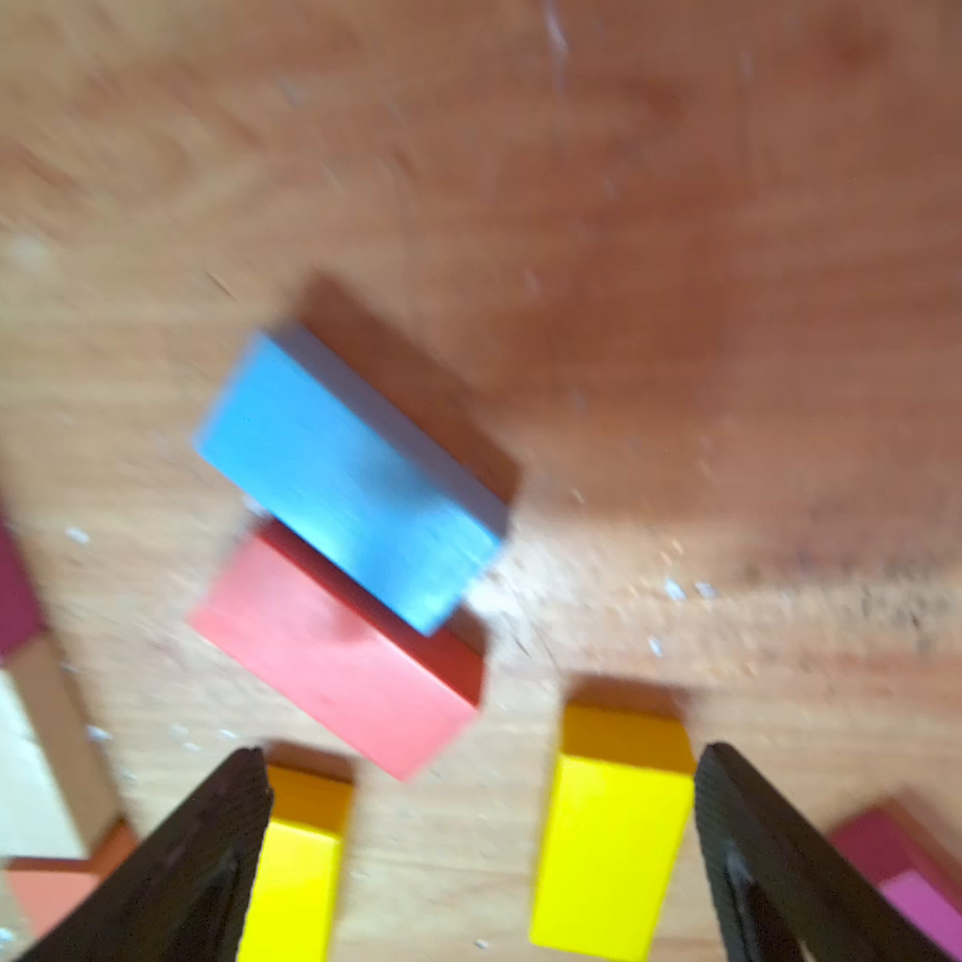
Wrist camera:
the red block at (390, 686) forward offset from fingertips along the tool axis (cm): 2.2
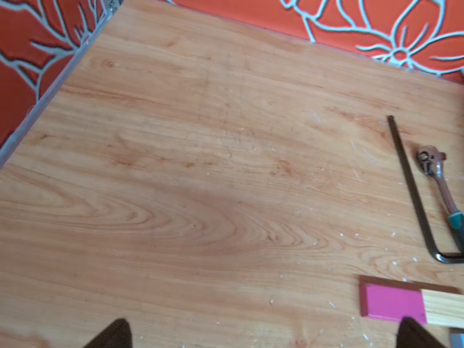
the red block at (387, 303) forward offset from fingertips along the tool axis (cm): 11.3
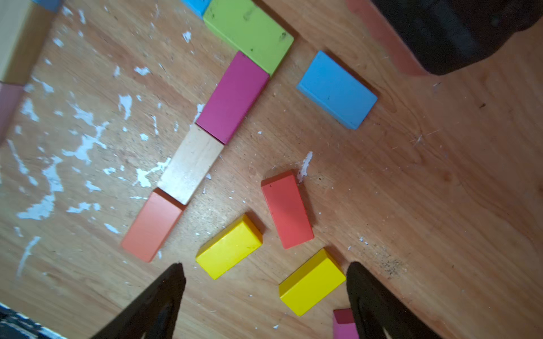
the blue block at (329, 85) forward offset from fingertips along the tool axis (cm): 9.7
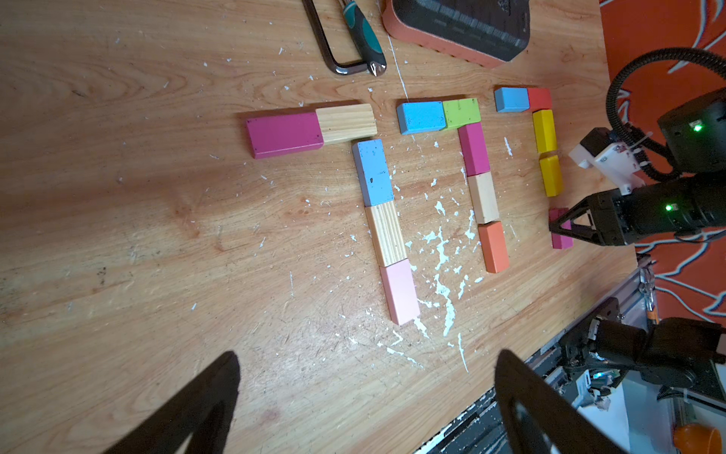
the blue block at (369, 156) forward offset from fingertips along the tool axis (cm): 19.0
